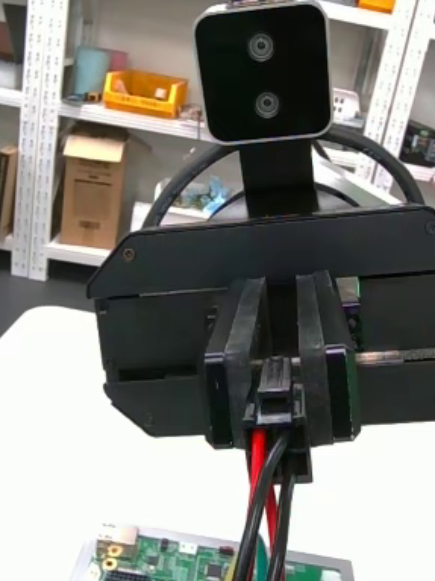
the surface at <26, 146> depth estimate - 246 cm
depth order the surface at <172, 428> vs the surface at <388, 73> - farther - the surface at <388, 73>
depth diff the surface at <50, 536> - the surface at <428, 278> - 44 cm
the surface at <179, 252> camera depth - 19 cm
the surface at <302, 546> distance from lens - 64 cm
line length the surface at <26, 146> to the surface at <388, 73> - 149 cm
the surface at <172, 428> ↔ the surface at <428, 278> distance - 10 cm
